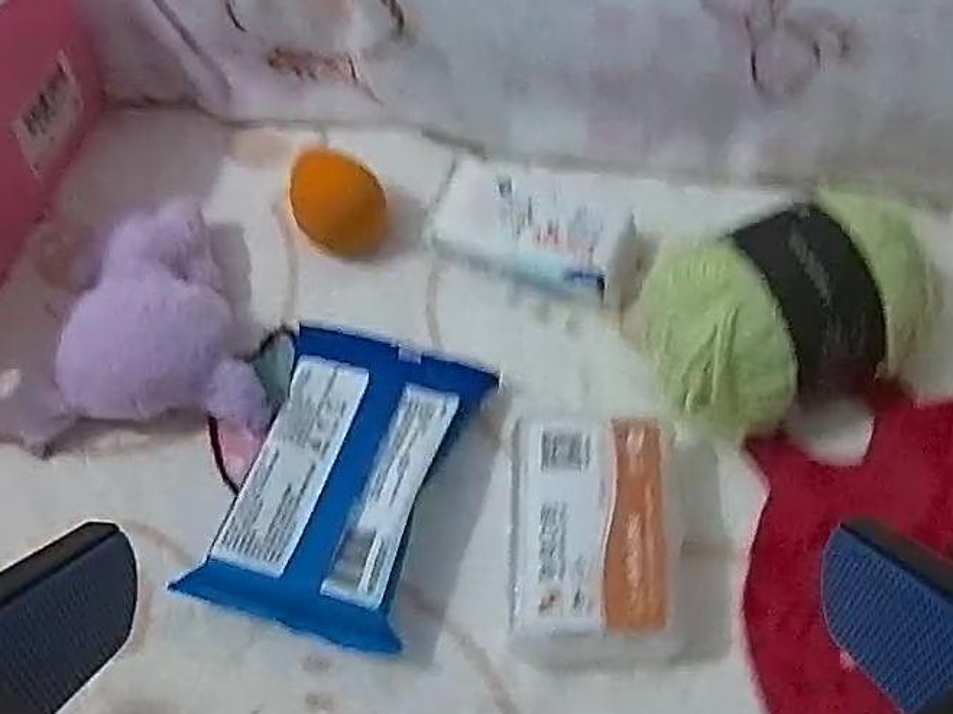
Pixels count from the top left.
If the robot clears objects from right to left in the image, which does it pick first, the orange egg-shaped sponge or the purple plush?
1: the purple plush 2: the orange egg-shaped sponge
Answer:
2
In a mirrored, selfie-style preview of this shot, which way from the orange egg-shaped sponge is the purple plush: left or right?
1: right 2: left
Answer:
1
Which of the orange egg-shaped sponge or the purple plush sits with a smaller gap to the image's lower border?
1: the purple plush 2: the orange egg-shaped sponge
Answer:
1
